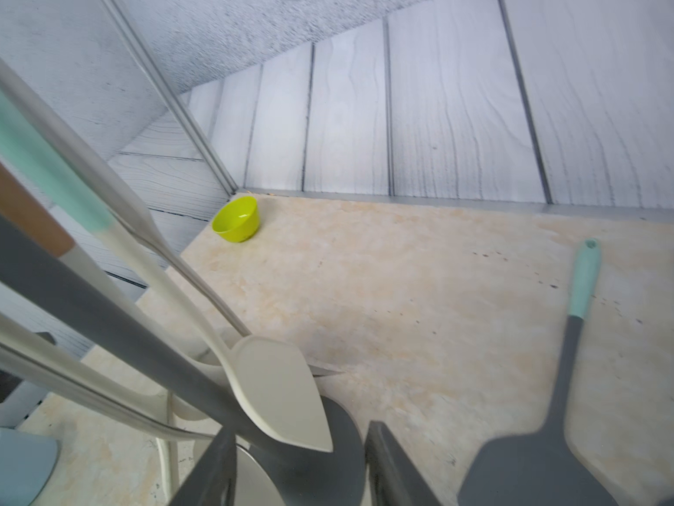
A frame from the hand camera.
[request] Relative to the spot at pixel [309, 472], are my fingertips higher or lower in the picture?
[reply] higher
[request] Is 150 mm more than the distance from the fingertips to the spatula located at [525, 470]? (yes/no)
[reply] no
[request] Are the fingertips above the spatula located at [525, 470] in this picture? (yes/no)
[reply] yes
